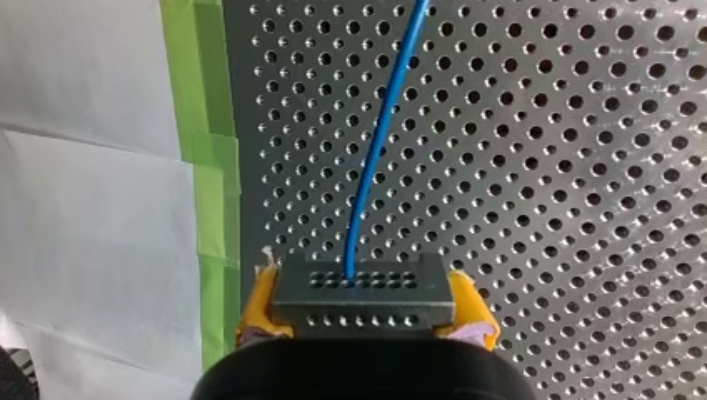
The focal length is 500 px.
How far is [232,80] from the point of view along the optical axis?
36.6 cm

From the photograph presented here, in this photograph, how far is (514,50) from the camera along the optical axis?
304 millimetres

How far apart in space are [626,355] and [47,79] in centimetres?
50.0

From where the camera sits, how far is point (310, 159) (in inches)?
14.62

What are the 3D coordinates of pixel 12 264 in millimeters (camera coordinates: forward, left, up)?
(540, 368, -54)

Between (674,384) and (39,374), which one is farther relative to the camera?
(39,374)

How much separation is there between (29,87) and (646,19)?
46.8 cm

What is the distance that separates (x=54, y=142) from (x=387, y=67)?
30.7 centimetres

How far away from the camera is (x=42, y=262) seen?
1.712ft

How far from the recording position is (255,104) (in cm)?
36.7

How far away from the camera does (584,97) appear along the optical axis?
302 mm

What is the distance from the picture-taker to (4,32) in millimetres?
418

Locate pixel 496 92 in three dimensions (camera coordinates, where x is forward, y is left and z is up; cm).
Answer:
(31.6, -8.8, 7.6)

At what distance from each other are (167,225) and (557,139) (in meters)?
0.320

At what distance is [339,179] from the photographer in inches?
14.53

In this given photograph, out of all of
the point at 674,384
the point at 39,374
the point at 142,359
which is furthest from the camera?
the point at 39,374

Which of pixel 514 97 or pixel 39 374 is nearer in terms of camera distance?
pixel 514 97

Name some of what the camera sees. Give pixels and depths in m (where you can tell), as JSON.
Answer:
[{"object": "connector", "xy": [362, 292]}, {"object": "paper", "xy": [82, 182], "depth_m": 0.451}, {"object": "green tape", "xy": [204, 125], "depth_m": 0.387}]
